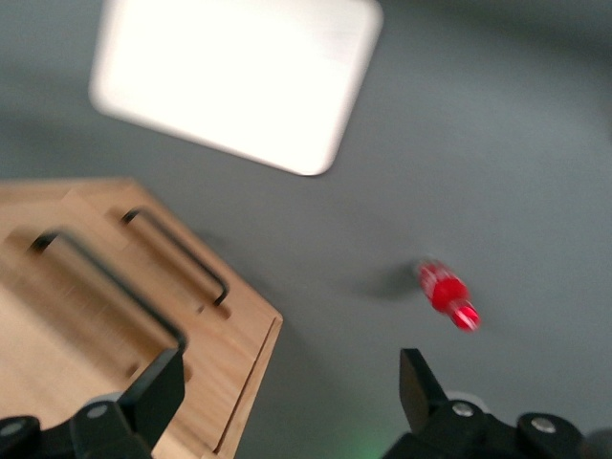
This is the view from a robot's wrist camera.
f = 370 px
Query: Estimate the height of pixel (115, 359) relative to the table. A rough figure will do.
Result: 31 centimetres
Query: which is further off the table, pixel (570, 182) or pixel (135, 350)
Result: pixel (135, 350)
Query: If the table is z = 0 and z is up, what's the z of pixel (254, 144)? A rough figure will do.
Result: 0 centimetres
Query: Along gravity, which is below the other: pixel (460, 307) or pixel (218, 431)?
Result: pixel (460, 307)
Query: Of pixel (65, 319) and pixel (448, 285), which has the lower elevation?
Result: pixel (448, 285)
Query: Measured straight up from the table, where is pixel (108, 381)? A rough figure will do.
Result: 33 centimetres
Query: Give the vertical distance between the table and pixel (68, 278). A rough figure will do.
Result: 28 centimetres
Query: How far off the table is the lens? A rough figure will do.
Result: 59 centimetres
